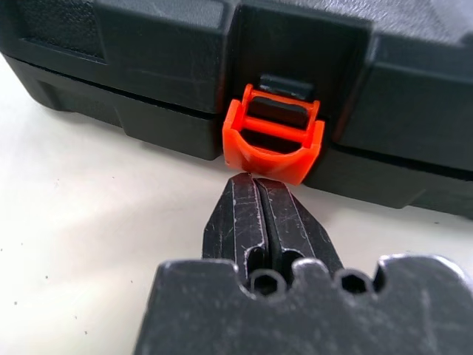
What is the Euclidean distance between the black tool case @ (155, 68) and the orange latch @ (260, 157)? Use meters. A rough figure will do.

0.04m

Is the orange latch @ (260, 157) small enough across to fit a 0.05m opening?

yes

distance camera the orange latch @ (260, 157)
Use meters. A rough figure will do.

0.08m

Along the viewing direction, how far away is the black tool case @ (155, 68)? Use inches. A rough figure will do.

3in

